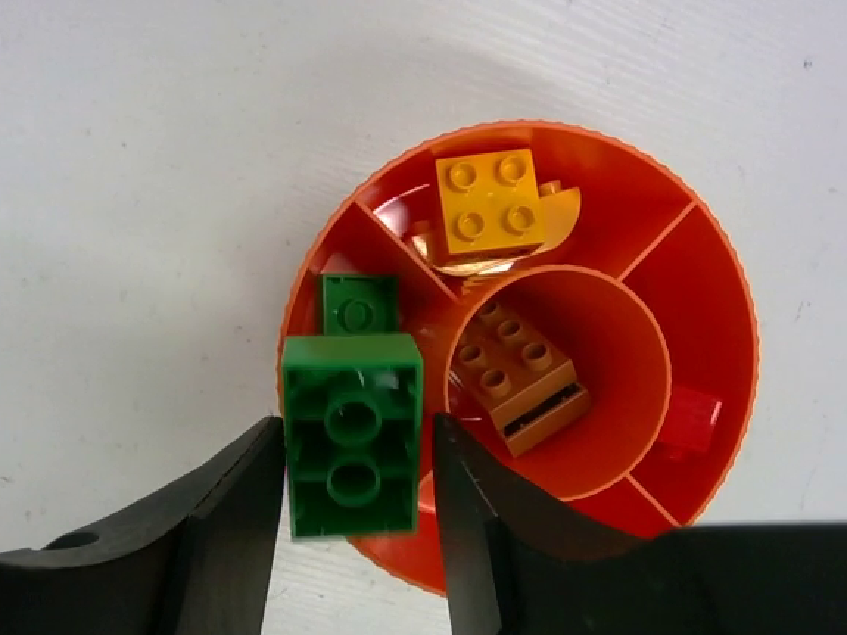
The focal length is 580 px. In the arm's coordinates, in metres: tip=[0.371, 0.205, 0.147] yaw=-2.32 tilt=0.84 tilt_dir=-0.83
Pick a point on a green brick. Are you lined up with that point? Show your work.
Green brick: at (351, 385)
Spot straight below the gripper: (358, 427)
Offset right in the image ≈ -0.002 m
Offset up in the image ≈ 0.012 m
Image right, in the arm's axes = (cos(yaw), sin(yaw)) = (cos(-2.32), sin(-2.32)) = (-0.681, -0.732)
Image up, in the arm's axes = (-sin(yaw), cos(yaw)) = (0.732, -0.681)
Move = offset right × image right + offset up × image up = -0.002 × (-0.681, -0.732) + 0.012 × (0.732, -0.681) = (0.010, -0.007) m
Goal = tip + move = (0.371, 0.205) + (0.010, -0.007) = (0.381, 0.198) m
Distance to move = √(0.010² + (-0.007)²) = 0.012 m
Lined up (within 0.02 m)? 0.012 < 0.02, so yes
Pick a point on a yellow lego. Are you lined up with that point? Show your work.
Yellow lego: at (491, 211)
Spot straight below the gripper: (358, 427)
Offset right in the image ≈ 0.044 m
Offset up in the image ≈ 0.061 m
Image right, in the arm's axes = (cos(yaw), sin(yaw)) = (cos(-2.32), sin(-2.32)) = (-0.681, -0.732)
Image up, in the arm's axes = (-sin(yaw), cos(yaw)) = (0.732, -0.681)
Move = offset right × image right + offset up × image up = 0.044 × (-0.681, -0.732) + 0.061 × (0.732, -0.681) = (0.015, -0.074) m
Goal = tip + move = (0.371, 0.205) + (0.015, -0.074) = (0.386, 0.131) m
Distance to move = √(0.015² + (-0.074)²) = 0.076 m
Lined up (within 0.02 m)? 0.076 ≥ 0.02, so no
